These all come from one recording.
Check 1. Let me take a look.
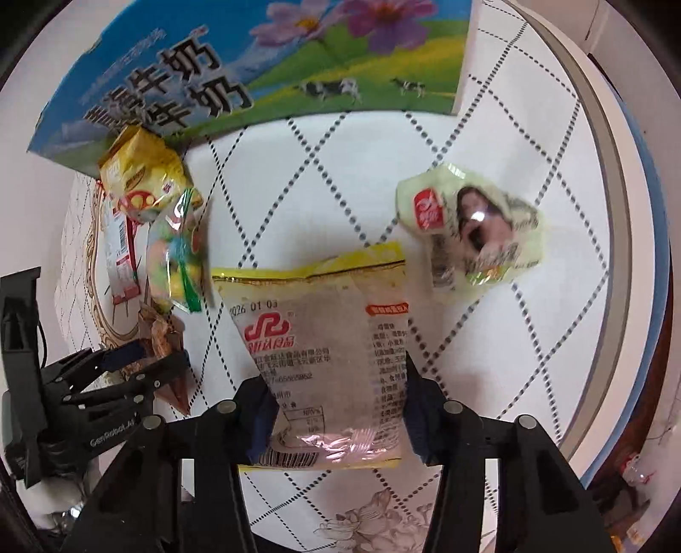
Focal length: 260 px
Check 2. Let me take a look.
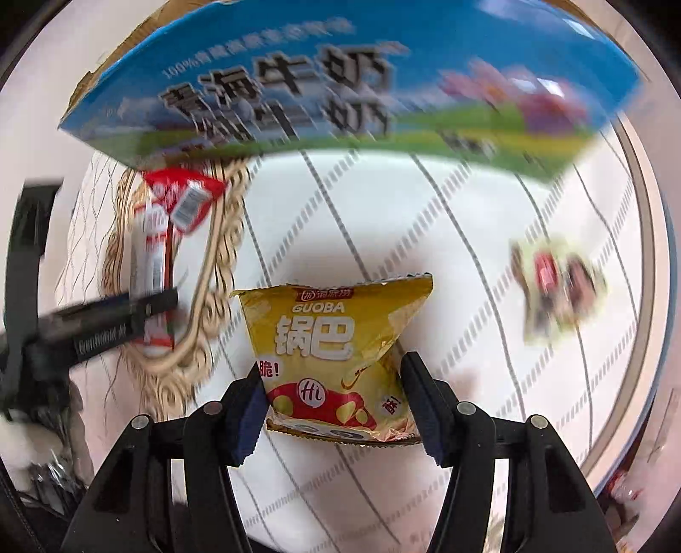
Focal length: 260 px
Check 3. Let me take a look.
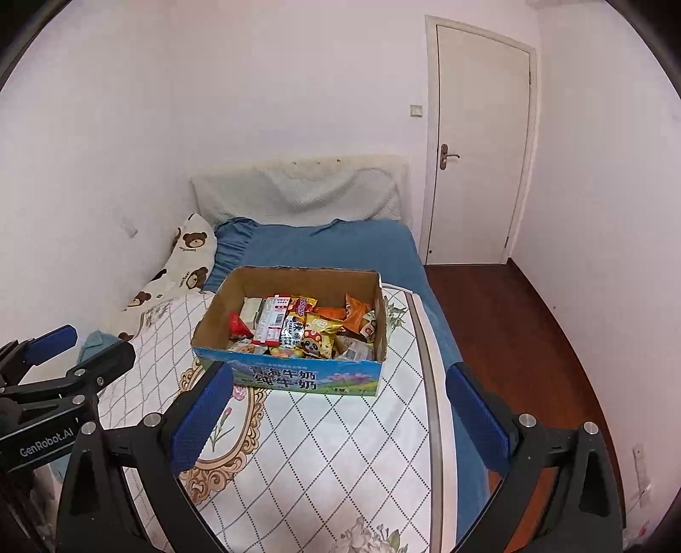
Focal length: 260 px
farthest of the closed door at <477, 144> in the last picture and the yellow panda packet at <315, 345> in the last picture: closed door
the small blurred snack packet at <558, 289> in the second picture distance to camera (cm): 11.2
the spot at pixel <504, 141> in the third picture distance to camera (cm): 143.9
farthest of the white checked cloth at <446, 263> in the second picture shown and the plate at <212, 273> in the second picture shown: plate
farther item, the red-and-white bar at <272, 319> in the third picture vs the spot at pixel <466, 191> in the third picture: spot at pixel <466, 191> in the third picture
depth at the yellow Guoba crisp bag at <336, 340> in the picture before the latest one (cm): 8.7
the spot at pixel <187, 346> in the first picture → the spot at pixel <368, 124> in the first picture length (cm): 19.8
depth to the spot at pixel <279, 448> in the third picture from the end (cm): 9.0
